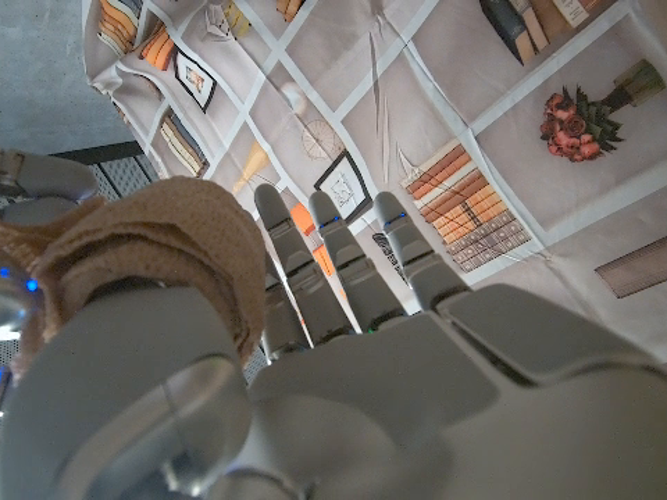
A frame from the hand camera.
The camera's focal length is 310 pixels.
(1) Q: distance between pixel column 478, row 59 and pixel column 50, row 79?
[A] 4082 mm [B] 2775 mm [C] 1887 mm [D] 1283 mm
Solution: D
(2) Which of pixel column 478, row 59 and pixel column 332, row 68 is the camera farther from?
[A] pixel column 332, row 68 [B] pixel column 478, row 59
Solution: A
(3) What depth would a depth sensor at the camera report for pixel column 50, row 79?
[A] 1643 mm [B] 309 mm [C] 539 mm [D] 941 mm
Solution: D
